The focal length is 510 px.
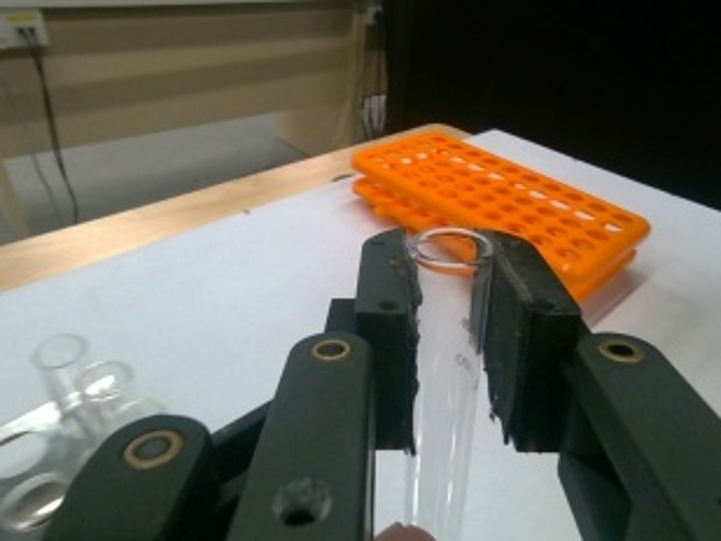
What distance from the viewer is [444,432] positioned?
0.328 ft

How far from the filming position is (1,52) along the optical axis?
1.23 meters

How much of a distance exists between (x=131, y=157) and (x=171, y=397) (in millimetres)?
2082

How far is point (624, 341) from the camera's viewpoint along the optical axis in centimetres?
7.4

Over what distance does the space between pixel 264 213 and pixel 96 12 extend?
117.3 centimetres

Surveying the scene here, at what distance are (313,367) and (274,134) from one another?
2480 mm

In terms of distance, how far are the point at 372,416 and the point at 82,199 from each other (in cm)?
200.5

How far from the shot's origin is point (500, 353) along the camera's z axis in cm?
8.7

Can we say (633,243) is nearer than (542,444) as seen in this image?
No

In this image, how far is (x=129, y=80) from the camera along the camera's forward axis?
1.42m

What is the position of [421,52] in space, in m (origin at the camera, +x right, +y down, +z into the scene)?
(0.175, -0.626, 1.438)

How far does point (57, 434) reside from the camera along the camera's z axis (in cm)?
18.6

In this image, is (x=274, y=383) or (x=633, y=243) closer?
(x=274, y=383)

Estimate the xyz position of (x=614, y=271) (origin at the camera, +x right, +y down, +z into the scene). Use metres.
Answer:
(0.201, 0.001, 0.388)

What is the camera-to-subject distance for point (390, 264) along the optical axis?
96 mm

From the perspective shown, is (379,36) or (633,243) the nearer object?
(633,243)

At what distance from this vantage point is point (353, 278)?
1.298ft

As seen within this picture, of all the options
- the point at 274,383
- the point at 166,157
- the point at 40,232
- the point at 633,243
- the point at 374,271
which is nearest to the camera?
the point at 374,271

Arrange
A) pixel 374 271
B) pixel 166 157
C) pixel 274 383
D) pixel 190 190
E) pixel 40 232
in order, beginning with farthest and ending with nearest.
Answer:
1. pixel 166 157
2. pixel 190 190
3. pixel 40 232
4. pixel 274 383
5. pixel 374 271

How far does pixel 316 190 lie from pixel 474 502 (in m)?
0.35

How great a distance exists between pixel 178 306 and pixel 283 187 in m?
0.23

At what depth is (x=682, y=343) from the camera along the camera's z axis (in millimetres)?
347

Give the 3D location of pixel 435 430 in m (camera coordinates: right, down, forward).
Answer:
(0.015, 0.032, 0.100)
